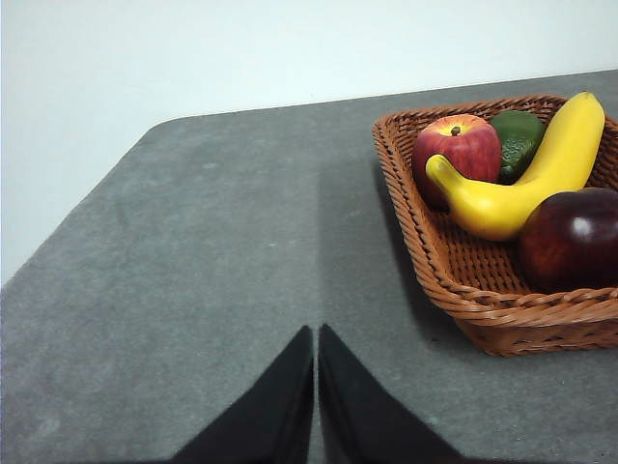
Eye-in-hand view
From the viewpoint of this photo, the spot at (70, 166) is 74 centimetres away.
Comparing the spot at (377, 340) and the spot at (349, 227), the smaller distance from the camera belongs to the spot at (377, 340).
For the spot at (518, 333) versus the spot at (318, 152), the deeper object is the spot at (318, 152).
